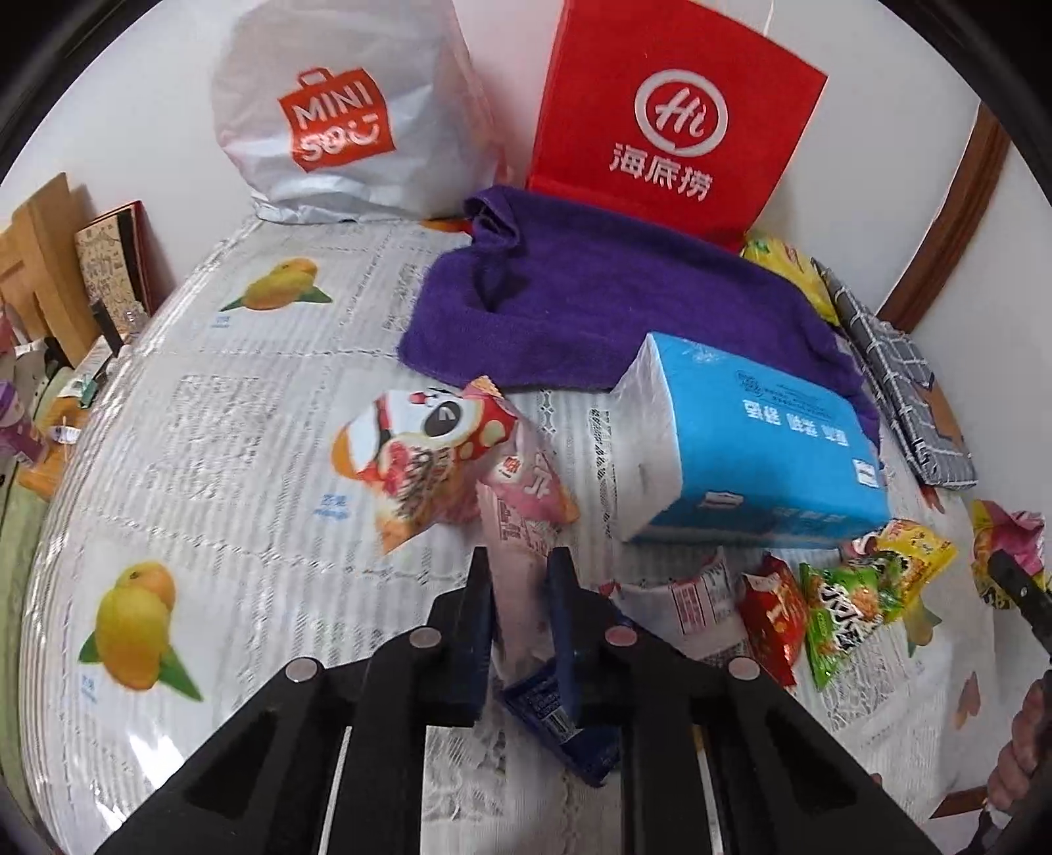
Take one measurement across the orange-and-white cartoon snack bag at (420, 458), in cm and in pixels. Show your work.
Real span ≈ 5.5 cm
Endpoints: (371, 489), (507, 406)
Span in the image = sqrt((507 - 371)^2 + (489 - 406)^2) = 159 px
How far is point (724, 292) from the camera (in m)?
0.333
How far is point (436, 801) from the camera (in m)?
0.101
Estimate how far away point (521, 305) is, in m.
0.250
